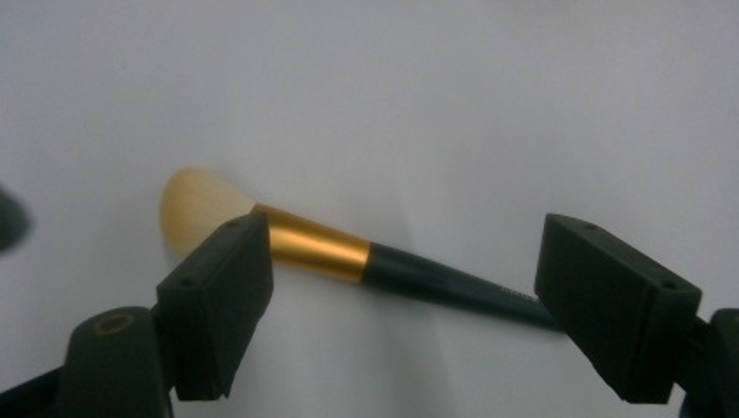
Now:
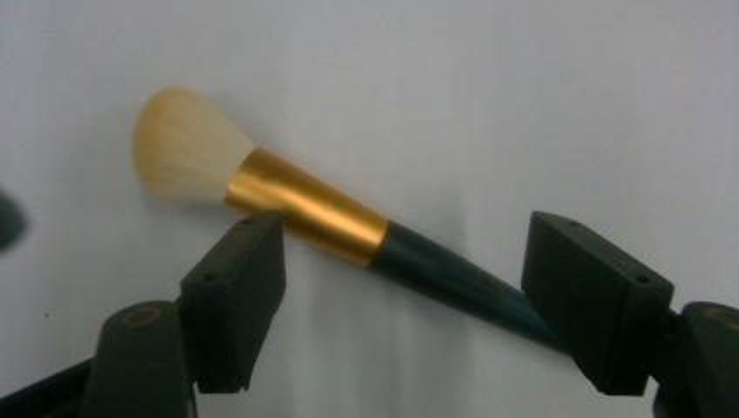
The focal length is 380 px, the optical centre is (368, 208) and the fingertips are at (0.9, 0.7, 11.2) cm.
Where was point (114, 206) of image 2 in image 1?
[143, 268]
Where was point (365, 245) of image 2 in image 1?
[354, 264]
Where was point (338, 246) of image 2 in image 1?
[332, 269]
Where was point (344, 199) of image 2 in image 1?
[332, 231]
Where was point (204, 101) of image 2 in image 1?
[212, 175]
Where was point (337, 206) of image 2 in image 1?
[328, 237]
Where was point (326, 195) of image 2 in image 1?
[318, 231]
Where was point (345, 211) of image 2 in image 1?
[335, 240]
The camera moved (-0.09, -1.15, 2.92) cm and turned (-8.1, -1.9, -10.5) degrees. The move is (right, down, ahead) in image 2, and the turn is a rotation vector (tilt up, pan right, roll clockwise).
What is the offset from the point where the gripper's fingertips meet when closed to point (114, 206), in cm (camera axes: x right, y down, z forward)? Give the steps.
Same point in image 1: (143, 268)
Lens distortion: small
With the camera's turn undone = (143, 268) rotated by (8.1, 1.9, 10.5) degrees = (159, 174)
Disparity in x = 159 - 114 = 45 px
Pixels from centre = 159 - 368 = -209 px
Depth = (focal length * move right - pixels from centre * move ahead) / disparity = (380 * (-0.09) - (-209) * 2.92) / 45 = (-34.2 - (-610.28)) / 45 = 576.08 / 45 = 12.8 cm
Right of the camera = (x - centre x) * depth / focal length = (114 - 368) * 12.8 / 380 = -8.6 cm
Down from the camera = (y - centre y) * depth / focal length = (206 - 208) * 12.8 / 380 = -0.1 cm
Offset = (right, down, depth) - fingertips = (-8.6, -0.1, 12.8) - (0.9, 0.7, 11.2) = (-9.5, -0.8, 1.6) cm
Between the fingers? no
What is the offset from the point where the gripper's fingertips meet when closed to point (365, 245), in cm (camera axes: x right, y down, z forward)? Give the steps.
Same point in image 1: (354, 264)
Lens distortion: small
With the camera's turn undone = (354, 264) rotated by (8.1, 1.9, 10.5) degrees = (362, 208)
Disparity in y = 208 - 245 = -37 px
Pixels from centre = 208 - 208 = 0 px
Depth = (focal length * move down - pixels from centre * move ahead) / disparity = (380 * (-1.15) - 0 * 2.92) / (-37) = (-437 - 0) / (-37) = -437 / (-37) = 11.8 cm
Right of the camera = (x - centre x) * depth / focal length = (365 - 368) * 11.8 / 380 = -0.1 cm
Down from the camera = (y - centre y) * depth / focal length = (245 - 208) * 11.8 / 380 = 1.1 cm
Offset = (right, down, depth) - fingertips = (-0.1, 1.1, 11.8) - (0.9, 0.7, 11.2) = (-1.0, 0.4, 0.6) cm
Between the fingers? yes
